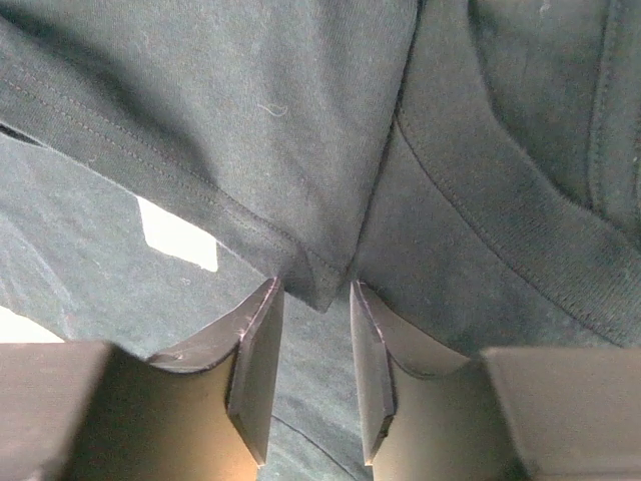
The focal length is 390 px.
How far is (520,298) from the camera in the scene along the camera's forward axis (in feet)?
0.401

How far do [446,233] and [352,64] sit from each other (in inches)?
2.33

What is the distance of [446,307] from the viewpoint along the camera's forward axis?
0.136 meters

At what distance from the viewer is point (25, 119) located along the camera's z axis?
138 mm

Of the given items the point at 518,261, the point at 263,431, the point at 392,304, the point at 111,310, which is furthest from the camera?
the point at 111,310

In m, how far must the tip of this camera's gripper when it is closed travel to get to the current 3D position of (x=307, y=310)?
0.025

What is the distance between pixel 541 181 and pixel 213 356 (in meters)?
0.094

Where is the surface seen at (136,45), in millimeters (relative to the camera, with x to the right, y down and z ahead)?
(-69, -72, 145)

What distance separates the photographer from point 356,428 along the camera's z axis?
18.9cm

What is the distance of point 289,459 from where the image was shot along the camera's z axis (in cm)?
23.3

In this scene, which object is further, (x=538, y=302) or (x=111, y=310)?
(x=111, y=310)

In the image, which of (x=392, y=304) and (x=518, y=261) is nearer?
(x=518, y=261)

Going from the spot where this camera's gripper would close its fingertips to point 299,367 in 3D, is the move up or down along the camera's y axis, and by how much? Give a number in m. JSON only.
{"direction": "down", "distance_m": 0.044}

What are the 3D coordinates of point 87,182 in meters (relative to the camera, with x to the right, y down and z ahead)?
(-0.129, -0.031, 0.213)

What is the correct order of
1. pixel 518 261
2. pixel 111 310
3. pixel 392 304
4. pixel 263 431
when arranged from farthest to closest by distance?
pixel 111 310, pixel 392 304, pixel 518 261, pixel 263 431

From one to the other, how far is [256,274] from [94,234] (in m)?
0.122

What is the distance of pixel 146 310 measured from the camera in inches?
9.45

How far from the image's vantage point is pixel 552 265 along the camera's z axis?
0.372 feet

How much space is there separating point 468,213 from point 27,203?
0.279m

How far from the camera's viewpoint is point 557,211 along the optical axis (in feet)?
0.350

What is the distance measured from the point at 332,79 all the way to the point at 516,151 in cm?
5.7

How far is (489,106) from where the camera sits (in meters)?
0.104

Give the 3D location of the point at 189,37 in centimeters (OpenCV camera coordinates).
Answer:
(-4.6, -7.0, 13.5)

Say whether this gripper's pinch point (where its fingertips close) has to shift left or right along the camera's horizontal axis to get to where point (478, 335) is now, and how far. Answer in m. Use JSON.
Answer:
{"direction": "right", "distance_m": 0.057}

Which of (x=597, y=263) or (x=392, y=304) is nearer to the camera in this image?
(x=597, y=263)

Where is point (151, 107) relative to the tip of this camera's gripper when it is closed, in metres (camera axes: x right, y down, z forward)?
(-0.063, -0.069, 0.001)
